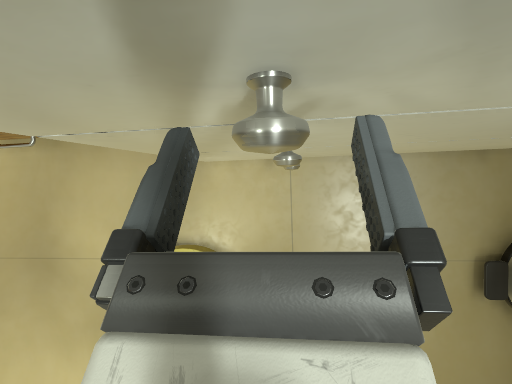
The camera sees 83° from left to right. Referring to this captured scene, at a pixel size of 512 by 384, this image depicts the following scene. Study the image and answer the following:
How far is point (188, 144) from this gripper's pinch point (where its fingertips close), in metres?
0.036

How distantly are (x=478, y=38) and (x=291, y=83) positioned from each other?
69 millimetres

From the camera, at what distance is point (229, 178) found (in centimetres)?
82.0

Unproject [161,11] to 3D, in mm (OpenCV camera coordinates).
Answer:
(-24, -46, 74)

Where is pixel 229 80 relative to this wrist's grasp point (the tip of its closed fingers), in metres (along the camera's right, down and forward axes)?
(-0.018, -0.025, 0.001)

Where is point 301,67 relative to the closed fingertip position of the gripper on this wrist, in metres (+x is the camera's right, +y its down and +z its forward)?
(0.012, -0.025, -0.012)

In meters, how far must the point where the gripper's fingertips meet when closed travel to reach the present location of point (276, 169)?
0.675

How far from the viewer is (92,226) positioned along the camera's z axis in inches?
34.99

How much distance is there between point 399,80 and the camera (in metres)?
0.137

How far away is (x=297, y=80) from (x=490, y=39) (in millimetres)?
69

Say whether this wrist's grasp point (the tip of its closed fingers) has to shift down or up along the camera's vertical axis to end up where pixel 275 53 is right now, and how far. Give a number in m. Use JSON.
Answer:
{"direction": "up", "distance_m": 0.024}

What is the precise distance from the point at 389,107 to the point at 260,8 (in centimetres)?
14.9

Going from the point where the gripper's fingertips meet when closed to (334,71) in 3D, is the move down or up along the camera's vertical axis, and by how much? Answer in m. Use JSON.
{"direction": "up", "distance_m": 0.026}

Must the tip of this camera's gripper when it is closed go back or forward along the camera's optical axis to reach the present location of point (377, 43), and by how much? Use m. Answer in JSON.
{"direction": "back", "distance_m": 0.031}

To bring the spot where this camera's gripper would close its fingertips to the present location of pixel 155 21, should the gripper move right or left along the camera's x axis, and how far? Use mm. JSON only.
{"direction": "left", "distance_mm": 34}

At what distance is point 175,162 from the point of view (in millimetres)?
113

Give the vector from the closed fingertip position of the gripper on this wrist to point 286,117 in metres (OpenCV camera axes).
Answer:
(0.005, -0.005, -0.013)

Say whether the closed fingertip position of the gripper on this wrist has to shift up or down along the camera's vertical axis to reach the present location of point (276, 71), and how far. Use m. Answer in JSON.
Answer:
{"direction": "up", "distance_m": 0.025}

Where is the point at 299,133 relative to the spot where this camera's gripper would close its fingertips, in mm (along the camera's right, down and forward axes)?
(11, 1, -10)

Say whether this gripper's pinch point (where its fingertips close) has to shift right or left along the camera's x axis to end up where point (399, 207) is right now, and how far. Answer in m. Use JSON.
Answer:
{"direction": "right", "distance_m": 0.036}
